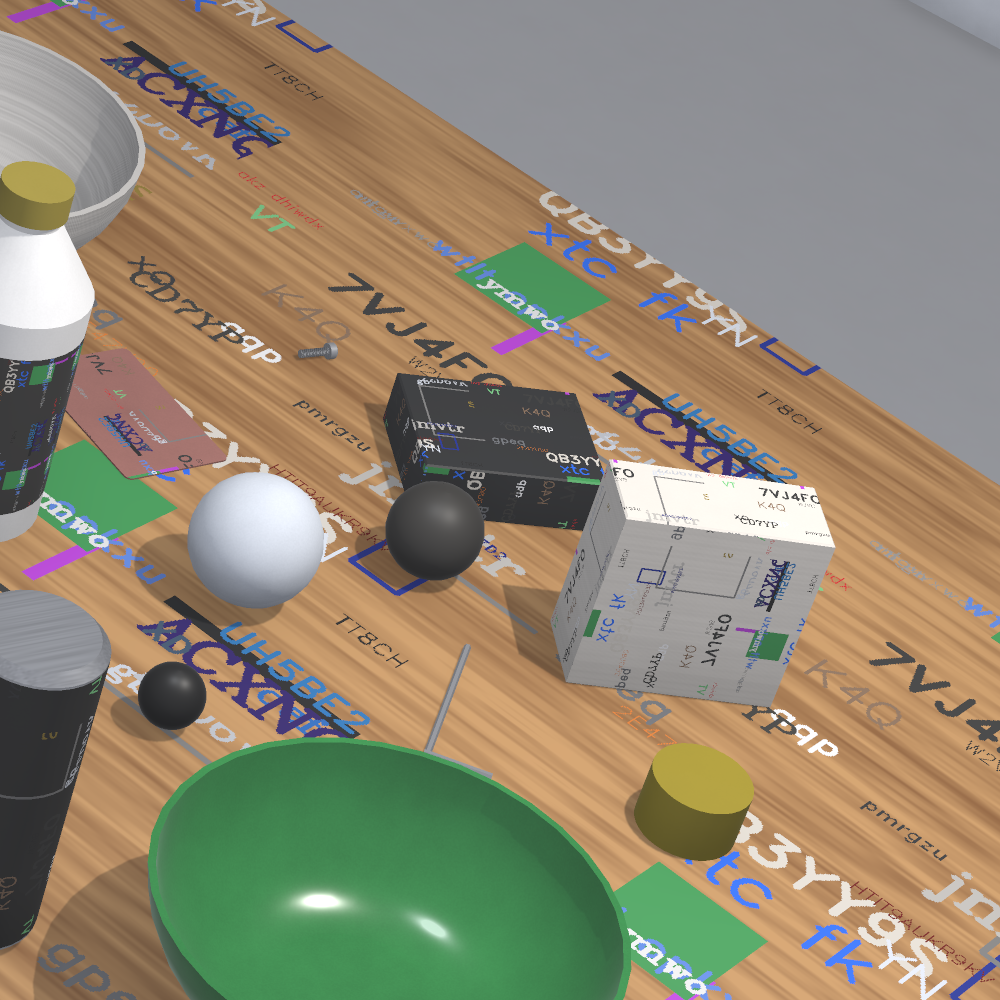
Prompt: Where along the depth axis is the box near (691, 584), counting from the camera, in cm? Tell me briefly.
Response: 164cm from the camera.

Prompt: Tell me the distance from the camera to the cylinder near (693, 801). In cm, please. Tell me briefly.
Response: It's roughly 158cm from the lens.

Prompt: From where this photo was taken, how far away is the card near (135, 418), in cm? Tell me briefly.
Response: It's 173cm away.

Prompt: Tell me the distance from the viewpoint to the ball near (255, 540). In cm, please. Tell me briefly.
Response: Around 161cm.

